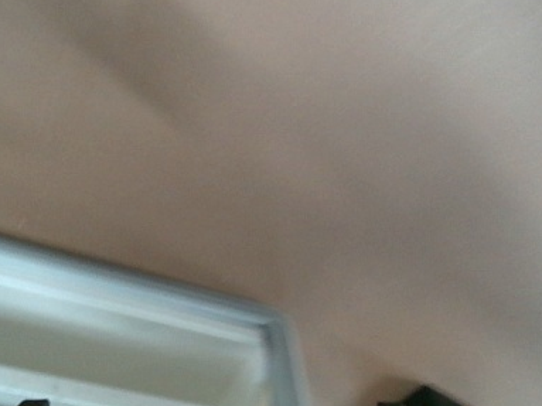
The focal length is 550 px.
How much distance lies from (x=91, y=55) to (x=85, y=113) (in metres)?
0.031

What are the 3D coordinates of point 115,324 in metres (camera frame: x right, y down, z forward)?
(-0.095, 0.074, 0.328)

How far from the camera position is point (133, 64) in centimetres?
26.2

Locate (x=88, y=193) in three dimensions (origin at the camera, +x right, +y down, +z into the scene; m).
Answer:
(-0.102, -0.005, 0.301)

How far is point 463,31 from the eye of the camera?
267 mm

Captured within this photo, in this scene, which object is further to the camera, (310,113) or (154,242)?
(154,242)

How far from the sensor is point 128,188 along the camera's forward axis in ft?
0.989

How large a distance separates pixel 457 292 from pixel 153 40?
0.249 m

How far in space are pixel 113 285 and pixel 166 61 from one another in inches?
5.38

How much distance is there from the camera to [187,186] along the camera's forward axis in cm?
30.4

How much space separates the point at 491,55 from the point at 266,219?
0.476 feet

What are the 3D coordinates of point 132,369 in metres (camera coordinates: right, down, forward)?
(-0.092, 0.111, 0.357)

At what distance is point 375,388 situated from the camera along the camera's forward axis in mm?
420

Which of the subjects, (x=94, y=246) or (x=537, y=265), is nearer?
(x=94, y=246)

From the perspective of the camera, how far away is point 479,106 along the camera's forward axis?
0.290m

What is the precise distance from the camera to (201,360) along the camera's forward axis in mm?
354

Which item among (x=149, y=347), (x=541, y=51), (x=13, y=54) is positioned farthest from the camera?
(x=149, y=347)

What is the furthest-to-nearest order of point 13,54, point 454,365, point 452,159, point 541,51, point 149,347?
point 454,365
point 149,347
point 452,159
point 541,51
point 13,54

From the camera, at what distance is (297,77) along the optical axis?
0.896 ft

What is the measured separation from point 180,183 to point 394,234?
132 mm

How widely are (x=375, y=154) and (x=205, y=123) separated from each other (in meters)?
0.093

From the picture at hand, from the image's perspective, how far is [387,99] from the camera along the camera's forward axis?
28.4 centimetres

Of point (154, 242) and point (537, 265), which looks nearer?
point (154, 242)
